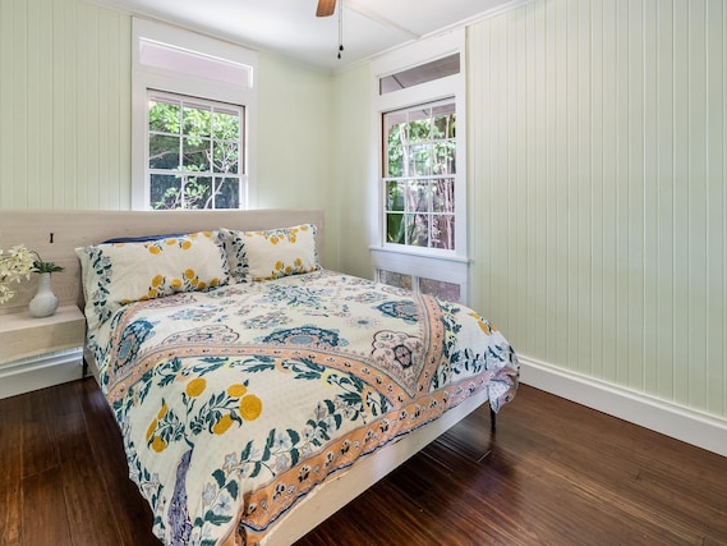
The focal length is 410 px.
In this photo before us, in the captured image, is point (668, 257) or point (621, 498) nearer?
point (621, 498)

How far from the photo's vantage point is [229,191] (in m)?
3.54

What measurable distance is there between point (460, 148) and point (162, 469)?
9.19ft

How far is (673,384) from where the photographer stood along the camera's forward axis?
225 cm

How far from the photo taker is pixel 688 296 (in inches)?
85.7

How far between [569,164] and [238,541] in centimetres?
264

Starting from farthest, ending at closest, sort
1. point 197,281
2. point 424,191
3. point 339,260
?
point 339,260 → point 424,191 → point 197,281

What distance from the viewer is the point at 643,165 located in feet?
7.49

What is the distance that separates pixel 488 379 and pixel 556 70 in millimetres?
1998

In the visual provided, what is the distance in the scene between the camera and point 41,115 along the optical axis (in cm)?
260

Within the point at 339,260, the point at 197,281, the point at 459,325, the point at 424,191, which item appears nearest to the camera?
the point at 459,325

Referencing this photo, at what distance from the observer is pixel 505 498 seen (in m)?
1.76

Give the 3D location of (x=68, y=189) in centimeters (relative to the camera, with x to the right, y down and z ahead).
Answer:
(-199, -56, 272)

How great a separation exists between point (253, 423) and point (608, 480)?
1.69 metres

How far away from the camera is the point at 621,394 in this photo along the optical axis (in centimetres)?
243

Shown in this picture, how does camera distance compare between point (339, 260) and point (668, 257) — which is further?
point (339, 260)

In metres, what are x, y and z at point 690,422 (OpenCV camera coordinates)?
(1.75, 0.80, 2.18)

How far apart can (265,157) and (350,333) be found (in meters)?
2.49

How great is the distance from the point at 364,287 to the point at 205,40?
240cm

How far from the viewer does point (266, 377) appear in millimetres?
1368

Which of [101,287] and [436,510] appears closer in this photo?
[436,510]

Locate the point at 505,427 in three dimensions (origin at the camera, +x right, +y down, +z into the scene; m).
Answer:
(0.81, 0.89, 2.33)

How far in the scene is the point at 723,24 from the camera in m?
1.98
